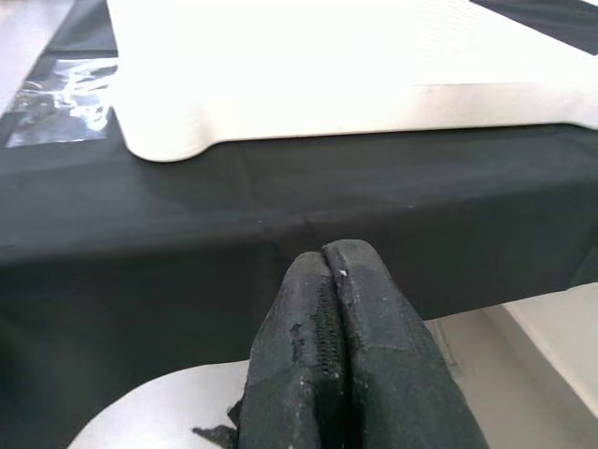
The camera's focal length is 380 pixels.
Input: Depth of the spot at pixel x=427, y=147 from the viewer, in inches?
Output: About 10.3 inches.
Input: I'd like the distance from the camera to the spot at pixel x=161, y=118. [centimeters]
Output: Looks like 21.1 centimeters.
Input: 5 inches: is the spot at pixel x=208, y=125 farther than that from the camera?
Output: yep
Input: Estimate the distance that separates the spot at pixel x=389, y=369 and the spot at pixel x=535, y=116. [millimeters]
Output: That's roughly 299 millimeters.
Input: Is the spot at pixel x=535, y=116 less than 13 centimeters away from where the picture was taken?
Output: nope
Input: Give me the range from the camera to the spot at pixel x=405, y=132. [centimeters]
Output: The camera is 27.2 centimeters from the spot at pixel x=405, y=132.
